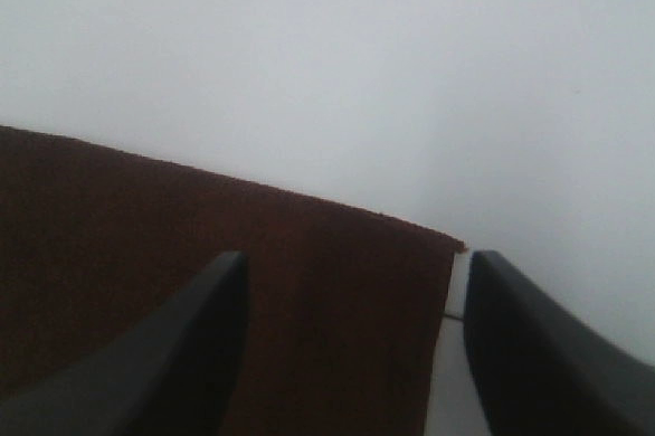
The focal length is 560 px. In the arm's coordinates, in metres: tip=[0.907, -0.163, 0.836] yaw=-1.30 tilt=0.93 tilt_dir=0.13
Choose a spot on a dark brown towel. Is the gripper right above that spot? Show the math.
Dark brown towel: pixel (107, 229)
Spot straight below the gripper: (306, 367)
Error right in the picture ≈ -0.073 m
Error up in the picture ≈ 0.044 m
Picture right, in the arm's axes = (cos(yaw), sin(yaw)) = (cos(-1.30), sin(-1.30)) = (0.267, -0.964)
Picture up, in the arm's axes = (-sin(yaw), cos(yaw)) = (0.964, 0.267)
Move = error right × picture right + error up × picture up = -0.073 × (0.267, -0.964) + 0.044 × (0.964, 0.267) = (0.023, 0.082) m
New position = tip + move = (0.907, -0.163) + (0.023, 0.082) = (0.930, -0.081) m
Length of the move = √(0.023² + 0.082²) = 0.085 m
Lined up (within 0.02 m)? 0.085 ≥ 0.02, so no
